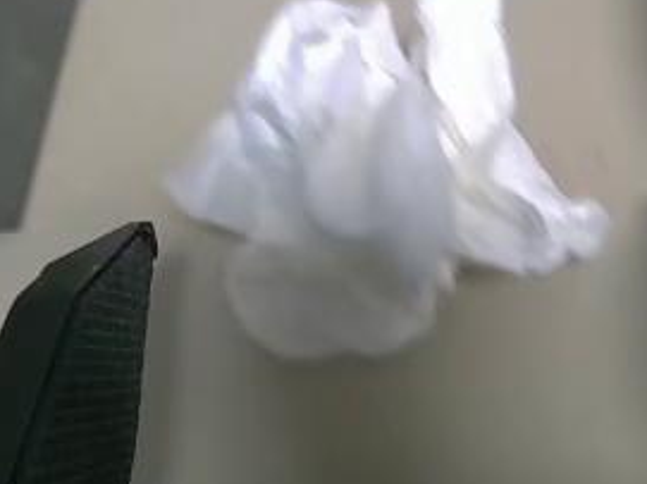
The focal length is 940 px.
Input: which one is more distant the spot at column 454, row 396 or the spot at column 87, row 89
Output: The spot at column 87, row 89 is the more distant one.
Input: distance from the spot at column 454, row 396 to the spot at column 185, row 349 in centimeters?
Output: Just about 4.3 centimetres.
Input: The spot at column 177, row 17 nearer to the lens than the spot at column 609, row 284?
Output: no
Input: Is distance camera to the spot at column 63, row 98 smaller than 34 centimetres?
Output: yes
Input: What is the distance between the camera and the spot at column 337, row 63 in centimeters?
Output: Roughly 13.1 centimetres from the viewpoint.
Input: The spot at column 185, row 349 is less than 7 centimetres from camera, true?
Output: no
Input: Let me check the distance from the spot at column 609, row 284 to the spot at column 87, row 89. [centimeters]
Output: 10.7 centimetres
